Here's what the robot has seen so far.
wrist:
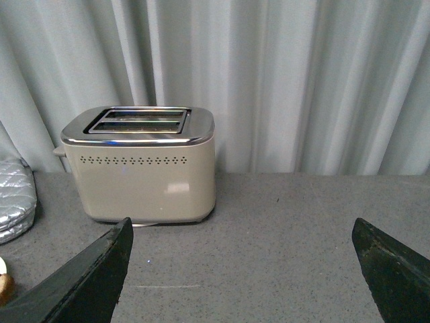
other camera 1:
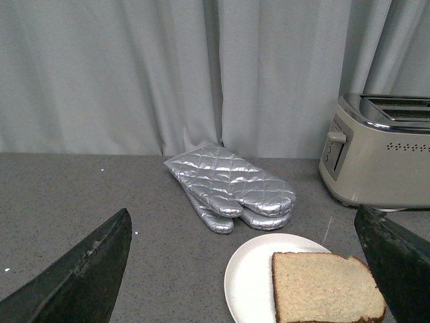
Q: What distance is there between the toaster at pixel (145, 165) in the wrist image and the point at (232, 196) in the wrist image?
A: 22.6 centimetres
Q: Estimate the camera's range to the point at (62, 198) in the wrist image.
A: 57.4 centimetres
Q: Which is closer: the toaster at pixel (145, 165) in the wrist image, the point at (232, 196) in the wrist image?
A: the toaster at pixel (145, 165) in the wrist image
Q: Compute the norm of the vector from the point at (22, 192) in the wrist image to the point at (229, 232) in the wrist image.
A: 41.5 centimetres
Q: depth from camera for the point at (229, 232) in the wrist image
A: 48.6 centimetres
